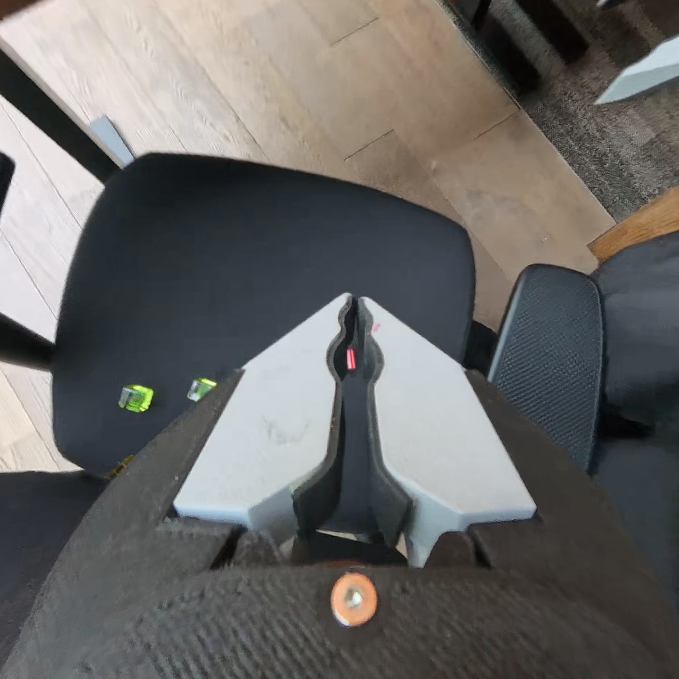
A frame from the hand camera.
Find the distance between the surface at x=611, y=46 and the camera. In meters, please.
Depth: 1.050 meters.

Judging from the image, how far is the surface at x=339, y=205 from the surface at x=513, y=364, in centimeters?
approx 32.8 centimeters

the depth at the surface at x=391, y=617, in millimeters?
The surface at x=391, y=617 sits about 48 millimeters away.

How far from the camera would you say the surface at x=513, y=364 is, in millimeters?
292 millimeters or so.

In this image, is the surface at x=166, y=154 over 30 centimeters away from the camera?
yes

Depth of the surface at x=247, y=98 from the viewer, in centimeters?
About 103.8 centimeters from the camera.

